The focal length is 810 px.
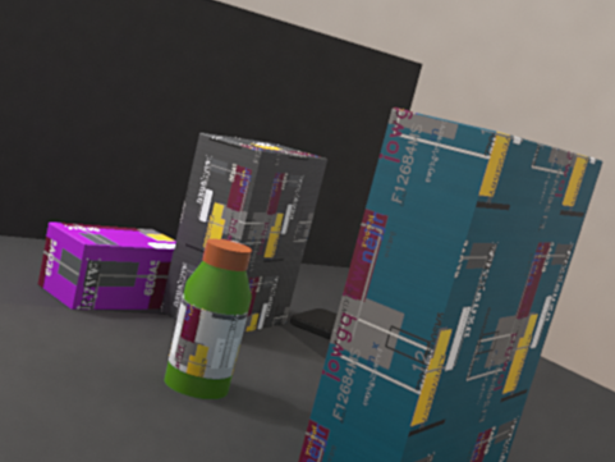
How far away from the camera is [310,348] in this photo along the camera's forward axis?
2.280ft

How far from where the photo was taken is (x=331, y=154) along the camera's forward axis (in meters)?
1.030

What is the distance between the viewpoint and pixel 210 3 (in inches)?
34.42

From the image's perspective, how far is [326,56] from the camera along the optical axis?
0.984 meters

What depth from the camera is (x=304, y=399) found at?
57.2cm

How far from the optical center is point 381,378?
0.391 m

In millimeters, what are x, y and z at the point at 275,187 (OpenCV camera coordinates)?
(-26, -36, 666)

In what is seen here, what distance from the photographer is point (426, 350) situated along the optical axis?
37.7cm

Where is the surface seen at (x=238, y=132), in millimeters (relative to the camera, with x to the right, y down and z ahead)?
(-80, -114, 939)

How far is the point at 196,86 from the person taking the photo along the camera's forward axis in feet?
2.923

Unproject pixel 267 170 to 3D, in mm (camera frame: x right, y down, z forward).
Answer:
(-32, -48, 649)

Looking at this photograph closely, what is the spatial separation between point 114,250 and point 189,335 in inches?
6.19

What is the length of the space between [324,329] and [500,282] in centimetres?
34.0

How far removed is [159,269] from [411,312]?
0.347 meters

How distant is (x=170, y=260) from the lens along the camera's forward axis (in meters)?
0.688
